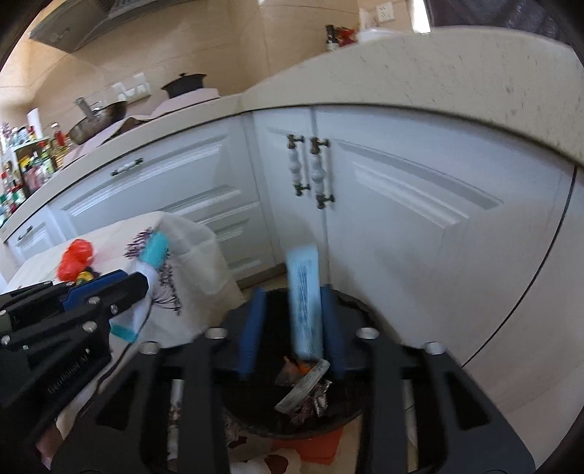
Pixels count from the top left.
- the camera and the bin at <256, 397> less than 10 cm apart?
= no
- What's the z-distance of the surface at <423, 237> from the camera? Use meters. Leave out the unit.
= 0.204
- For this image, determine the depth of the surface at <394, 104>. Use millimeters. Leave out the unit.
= 143
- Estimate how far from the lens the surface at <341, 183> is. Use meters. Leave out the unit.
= 0.321
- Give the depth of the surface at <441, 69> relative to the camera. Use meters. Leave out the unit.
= 0.087
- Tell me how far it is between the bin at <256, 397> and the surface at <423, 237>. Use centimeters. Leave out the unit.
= 35.1
